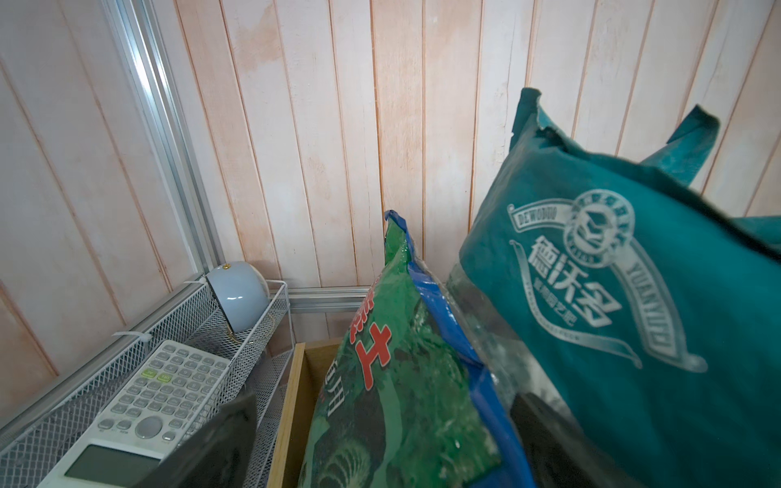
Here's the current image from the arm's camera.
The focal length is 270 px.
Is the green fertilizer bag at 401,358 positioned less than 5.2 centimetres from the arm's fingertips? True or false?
true
